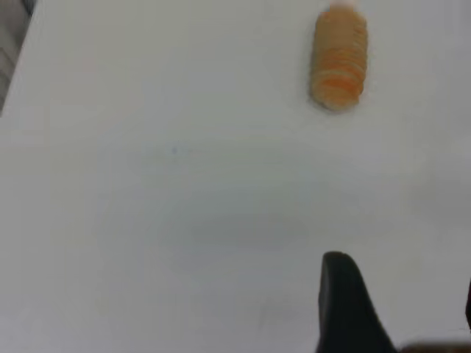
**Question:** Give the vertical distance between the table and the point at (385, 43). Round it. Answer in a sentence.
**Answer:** Measured up from the table, the point at (385, 43) is at 0 inches.

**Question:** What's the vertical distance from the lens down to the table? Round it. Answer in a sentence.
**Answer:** The lens's height over the table is 17 inches.

